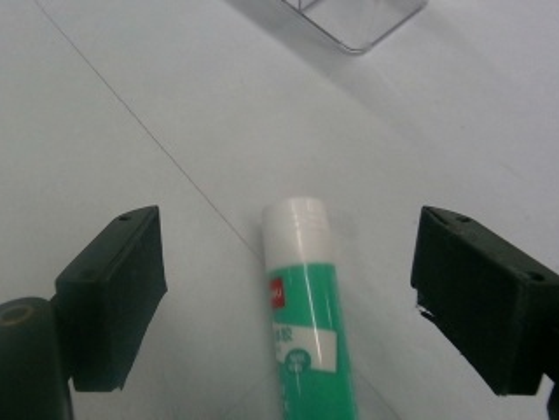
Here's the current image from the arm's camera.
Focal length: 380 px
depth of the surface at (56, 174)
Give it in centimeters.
17.5
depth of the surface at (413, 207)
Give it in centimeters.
16.7
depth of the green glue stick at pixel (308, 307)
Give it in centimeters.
12.8
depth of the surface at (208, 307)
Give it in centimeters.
15.3
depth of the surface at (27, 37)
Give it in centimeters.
20.8
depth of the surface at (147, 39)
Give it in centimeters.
20.5
